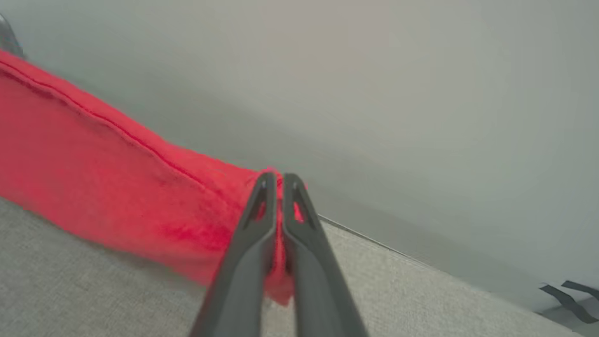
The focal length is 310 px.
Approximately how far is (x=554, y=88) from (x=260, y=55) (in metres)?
0.309

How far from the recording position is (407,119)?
15.28 inches

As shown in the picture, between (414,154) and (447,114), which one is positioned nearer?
(447,114)

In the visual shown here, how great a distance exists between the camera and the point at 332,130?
0.436 m

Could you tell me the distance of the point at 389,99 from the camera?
377 millimetres

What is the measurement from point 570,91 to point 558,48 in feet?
0.158

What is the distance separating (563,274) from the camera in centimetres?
45.4

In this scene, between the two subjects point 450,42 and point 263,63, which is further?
point 263,63

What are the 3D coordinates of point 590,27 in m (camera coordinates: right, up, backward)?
(0.243, 0.118, -0.268)

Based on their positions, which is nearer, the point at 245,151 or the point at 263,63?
the point at 263,63

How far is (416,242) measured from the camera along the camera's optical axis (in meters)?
0.514

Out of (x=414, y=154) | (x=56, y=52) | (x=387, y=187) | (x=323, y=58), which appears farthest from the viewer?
(x=56, y=52)

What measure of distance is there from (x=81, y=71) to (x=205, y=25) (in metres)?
0.329

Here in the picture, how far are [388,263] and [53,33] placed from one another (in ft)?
2.070

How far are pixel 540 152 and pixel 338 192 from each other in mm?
258

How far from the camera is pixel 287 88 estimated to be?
1.345ft

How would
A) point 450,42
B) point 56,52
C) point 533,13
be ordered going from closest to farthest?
point 533,13
point 450,42
point 56,52

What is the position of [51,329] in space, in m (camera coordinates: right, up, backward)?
(-0.151, -0.099, -0.176)

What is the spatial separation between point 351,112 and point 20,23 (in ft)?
2.028

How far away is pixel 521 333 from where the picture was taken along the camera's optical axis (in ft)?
0.924

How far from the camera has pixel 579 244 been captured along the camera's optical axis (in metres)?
0.417

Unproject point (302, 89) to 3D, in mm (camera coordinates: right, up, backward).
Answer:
(3, 102, -404)

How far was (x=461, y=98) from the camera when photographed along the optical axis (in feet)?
1.149
